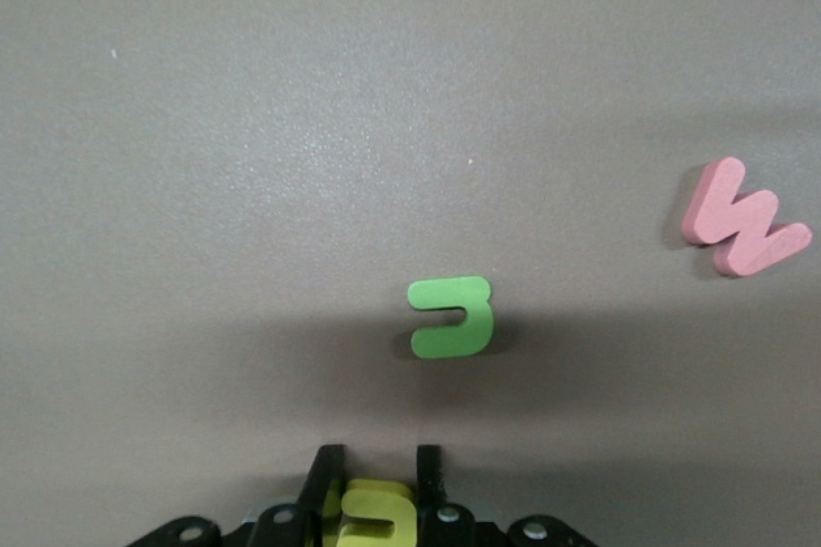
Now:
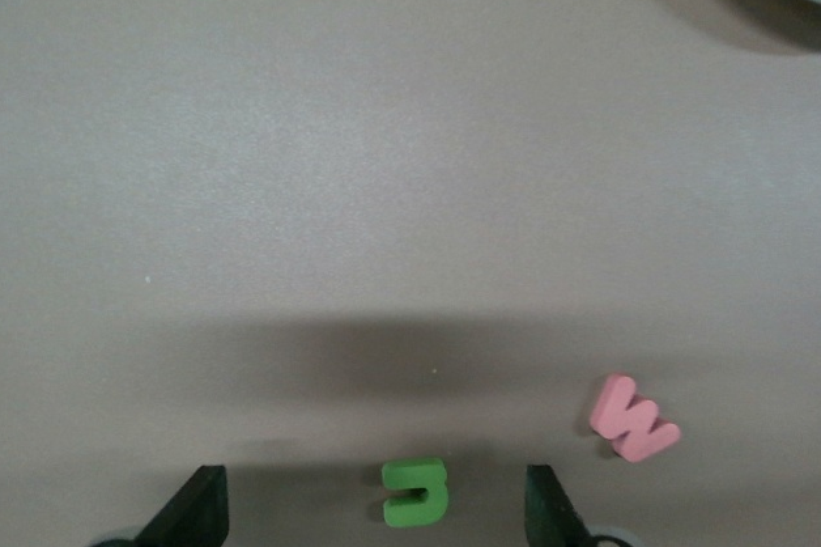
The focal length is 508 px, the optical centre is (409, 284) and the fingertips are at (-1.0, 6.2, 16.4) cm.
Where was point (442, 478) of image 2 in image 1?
[484, 293]
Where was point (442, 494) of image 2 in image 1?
[485, 315]
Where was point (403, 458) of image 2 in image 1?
[433, 277]
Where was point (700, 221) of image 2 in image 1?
out of view
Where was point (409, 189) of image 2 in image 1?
out of view
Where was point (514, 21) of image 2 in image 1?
out of view
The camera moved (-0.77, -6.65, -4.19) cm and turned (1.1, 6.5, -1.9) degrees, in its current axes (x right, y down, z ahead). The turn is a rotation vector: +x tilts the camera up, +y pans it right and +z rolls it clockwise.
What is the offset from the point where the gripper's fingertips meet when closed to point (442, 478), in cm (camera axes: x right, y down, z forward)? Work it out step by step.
Match in image 1: (484, 293)
Lens distortion: small
With the camera's turn undone = (484, 293) rotated by (-1.1, -6.5, 1.9) degrees = (425, 304)
Parallax in y = 304 - 478 = -174 px
Pixels from centre = 304 - 284 = 20 px
Depth = (focal length · move down - pixels from centre · move ahead) / parallax = (508 · (-6.65) - 20 · (-4.19)) / (-174) = (-3378.2 - (-83.8)) / (-174) = -3294.4 / (-174) = 18.9 cm
Right of the camera = (x - centre x) · depth / focal length = (442 - 409) · 18.9 / 508 = 1.2 cm
Down from the camera = (y - centre y) · depth / focal length = (478 - 284) · 18.9 / 508 = 7.2 cm
From the fingertips = (right, down, depth) - fingertips = (1.2, 7.2, 18.9) - (-1.0, 6.2, 16.4) = (2.2, 1.0, 2.5) cm
If I closed now, would that point be between the fingertips? no
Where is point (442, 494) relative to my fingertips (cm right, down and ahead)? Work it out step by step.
Match in image 1: (485, 315)
Lens distortion: small
With the camera's turn undone = (485, 315) rotated by (-1.1, -6.5, 1.9) degrees = (426, 326)
Parallax in y = 326 - 494 = -168 px
Pixels from centre = 326 - 284 = 42 px
Depth = (focal length · move down - pixels from centre · move ahead) / parallax = (508 · (-6.65) - 42 · (-4.19)) / (-168) = (-3378.2 - (-175.98)) / (-168) = -3202.22 / (-168) = 19.1 cm
Right of the camera = (x - centre x) · depth / focal length = (442 - 409) · 19.1 / 508 = 1.2 cm
Down from the camera = (y - centre y) · depth / focal length = (494 - 284) · 19.1 / 508 = 7.9 cm
From the fingertips = (right, down, depth) - fingertips = (1.2, 7.9, 19.1) - (-1.0, 6.2, 16.4) = (2.2, 1.7, 2.7) cm
If I closed now, would that point be between the fingertips? no
